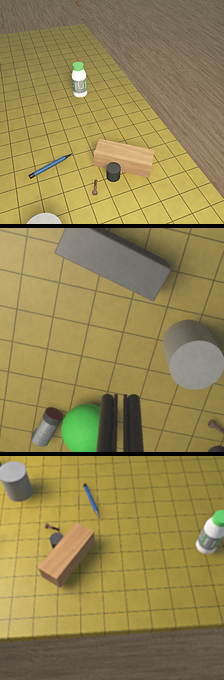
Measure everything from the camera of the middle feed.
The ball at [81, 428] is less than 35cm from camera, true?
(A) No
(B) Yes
A
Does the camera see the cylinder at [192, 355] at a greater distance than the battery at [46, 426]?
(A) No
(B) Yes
A
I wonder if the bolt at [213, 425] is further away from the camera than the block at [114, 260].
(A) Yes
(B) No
A
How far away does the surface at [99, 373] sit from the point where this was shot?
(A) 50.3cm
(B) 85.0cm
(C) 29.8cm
A
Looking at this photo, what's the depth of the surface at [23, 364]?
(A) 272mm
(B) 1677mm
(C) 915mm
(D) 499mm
D
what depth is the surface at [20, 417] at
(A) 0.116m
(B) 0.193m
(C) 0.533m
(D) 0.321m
C
